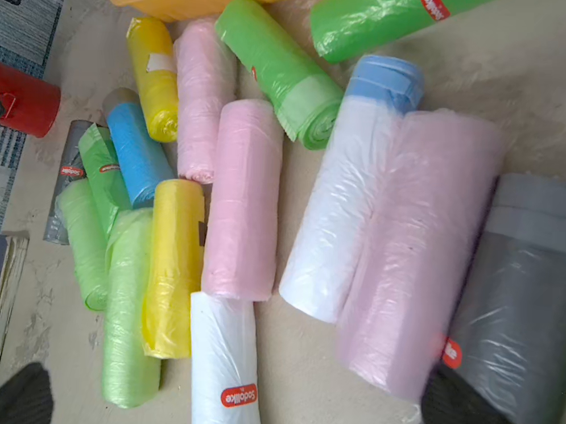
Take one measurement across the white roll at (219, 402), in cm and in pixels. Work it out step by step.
Physical size ≈ 4.3 cm
Opposite edges: (191, 403), (257, 402)
Size in pixels = √((257 - 191)² + (403 - 402)²) = 66 px
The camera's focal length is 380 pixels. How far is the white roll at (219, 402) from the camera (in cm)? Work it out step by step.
Depth = focal length × physical size / size in pixels = 380 × 4.3 / 66 = 24.8 cm
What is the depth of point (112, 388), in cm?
30.5
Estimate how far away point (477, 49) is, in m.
0.230
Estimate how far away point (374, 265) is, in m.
0.197
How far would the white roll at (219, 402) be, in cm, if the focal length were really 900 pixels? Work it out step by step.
Depth = focal length × physical size / size in pixels = 900 × 4.3 / 66 = 58.6 cm
